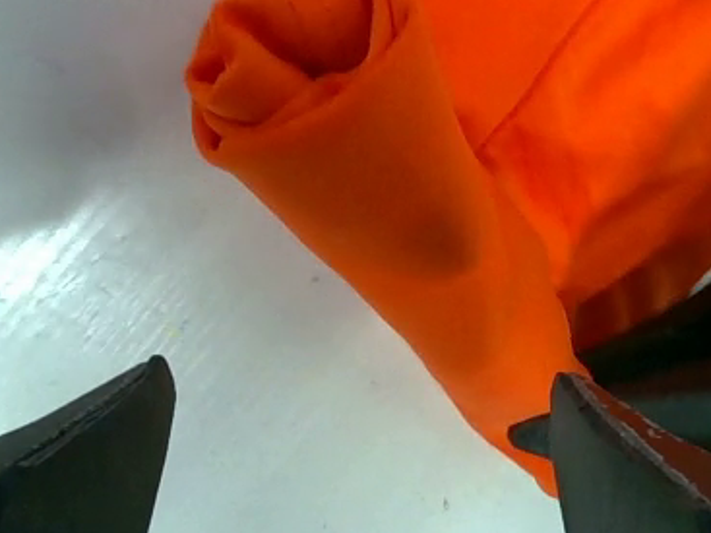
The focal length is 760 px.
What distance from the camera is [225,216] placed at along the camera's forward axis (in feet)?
0.676

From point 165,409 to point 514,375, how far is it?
11.0 centimetres

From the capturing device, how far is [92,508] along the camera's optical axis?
0.111 m

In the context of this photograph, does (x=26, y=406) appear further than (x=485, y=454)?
No

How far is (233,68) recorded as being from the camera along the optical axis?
0.521 feet

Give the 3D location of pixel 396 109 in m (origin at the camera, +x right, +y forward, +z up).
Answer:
(0.009, 0.158, 0.032)

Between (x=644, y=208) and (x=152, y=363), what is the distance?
19.9 centimetres

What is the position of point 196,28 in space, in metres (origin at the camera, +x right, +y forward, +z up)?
(-0.038, 0.184, 0.056)

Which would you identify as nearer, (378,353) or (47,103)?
(47,103)

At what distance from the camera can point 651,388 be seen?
0.805 feet

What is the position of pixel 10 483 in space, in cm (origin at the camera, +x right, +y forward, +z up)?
(-4.0, 8.9, -2.5)

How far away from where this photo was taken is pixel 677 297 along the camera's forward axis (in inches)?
11.85

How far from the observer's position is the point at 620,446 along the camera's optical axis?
0.102m

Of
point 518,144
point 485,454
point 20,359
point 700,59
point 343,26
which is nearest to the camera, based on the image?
point 343,26

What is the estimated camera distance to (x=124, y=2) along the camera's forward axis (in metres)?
0.174

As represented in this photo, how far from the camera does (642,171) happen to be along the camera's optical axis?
0.261 metres

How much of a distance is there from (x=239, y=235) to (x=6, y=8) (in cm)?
7.8

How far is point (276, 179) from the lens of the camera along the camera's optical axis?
164mm

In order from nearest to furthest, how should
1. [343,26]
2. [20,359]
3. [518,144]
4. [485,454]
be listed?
[343,26]
[20,359]
[518,144]
[485,454]

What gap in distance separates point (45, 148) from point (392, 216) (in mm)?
81

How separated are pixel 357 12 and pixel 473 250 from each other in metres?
0.061

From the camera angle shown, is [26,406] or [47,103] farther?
[26,406]

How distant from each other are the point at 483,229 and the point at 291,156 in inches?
2.10
